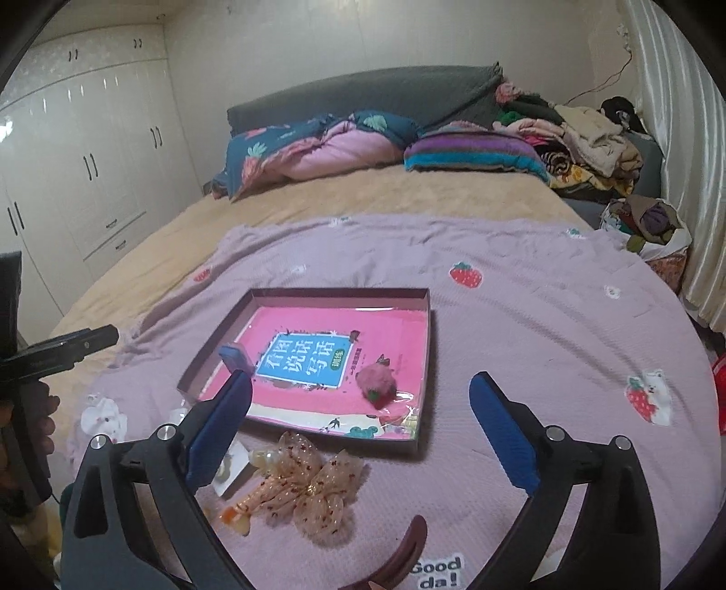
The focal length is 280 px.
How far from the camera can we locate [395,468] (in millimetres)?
228

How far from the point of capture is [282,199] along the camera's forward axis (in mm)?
1074

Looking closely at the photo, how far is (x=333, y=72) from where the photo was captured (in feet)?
5.381

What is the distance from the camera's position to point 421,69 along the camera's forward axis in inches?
57.71

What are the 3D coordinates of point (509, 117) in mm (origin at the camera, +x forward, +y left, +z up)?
(1260, -915, 1105)

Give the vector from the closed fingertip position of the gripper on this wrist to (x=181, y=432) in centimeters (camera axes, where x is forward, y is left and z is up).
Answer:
(-6.4, 5.6, -0.4)

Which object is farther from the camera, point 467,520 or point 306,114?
point 306,114

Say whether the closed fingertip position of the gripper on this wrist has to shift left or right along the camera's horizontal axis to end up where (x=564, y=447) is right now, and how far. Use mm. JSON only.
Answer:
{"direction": "right", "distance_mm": 58}

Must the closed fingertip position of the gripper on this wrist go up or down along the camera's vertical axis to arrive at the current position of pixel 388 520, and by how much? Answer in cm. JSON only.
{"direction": "down", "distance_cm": 16.1}

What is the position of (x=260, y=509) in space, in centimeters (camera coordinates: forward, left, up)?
(20.4, 9.9, -21.0)

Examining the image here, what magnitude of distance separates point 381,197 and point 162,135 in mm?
2551

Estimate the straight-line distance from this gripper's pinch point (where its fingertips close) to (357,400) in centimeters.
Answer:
19.0

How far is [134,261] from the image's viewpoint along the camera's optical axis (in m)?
0.925

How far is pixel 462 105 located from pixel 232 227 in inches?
65.91

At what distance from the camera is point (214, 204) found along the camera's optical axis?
1.354 m

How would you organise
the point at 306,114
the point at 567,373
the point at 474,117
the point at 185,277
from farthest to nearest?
the point at 306,114 → the point at 474,117 → the point at 185,277 → the point at 567,373

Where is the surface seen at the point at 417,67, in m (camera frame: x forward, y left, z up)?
(1.475, -0.412, 1.668)

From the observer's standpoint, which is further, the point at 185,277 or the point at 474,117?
the point at 474,117

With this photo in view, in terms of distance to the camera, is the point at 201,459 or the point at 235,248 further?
the point at 235,248

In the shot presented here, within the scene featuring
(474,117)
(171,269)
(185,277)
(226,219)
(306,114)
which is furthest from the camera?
(306,114)

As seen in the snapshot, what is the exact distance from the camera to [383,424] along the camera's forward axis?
0.272 metres

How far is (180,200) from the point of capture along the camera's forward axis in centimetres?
225.4

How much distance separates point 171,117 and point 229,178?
1.813 metres

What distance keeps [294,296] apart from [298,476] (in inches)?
11.57

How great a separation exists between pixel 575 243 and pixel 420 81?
1716 mm

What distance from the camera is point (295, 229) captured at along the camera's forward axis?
0.685 meters

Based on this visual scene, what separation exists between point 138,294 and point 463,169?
4.219 ft
